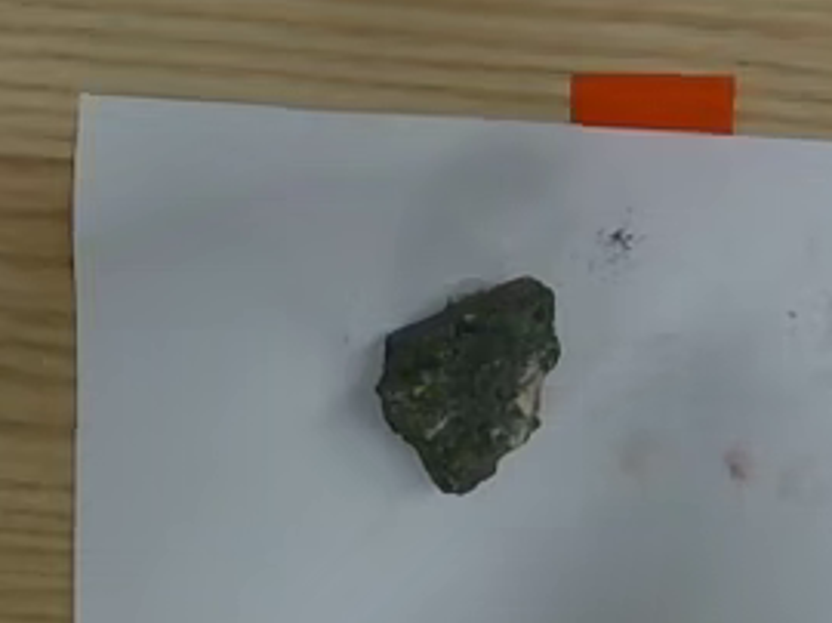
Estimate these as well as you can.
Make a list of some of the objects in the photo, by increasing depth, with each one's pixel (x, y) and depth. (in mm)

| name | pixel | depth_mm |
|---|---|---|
| dark gray rock | [460, 387] | 144 |
| orange tape piece | [682, 103] | 151 |

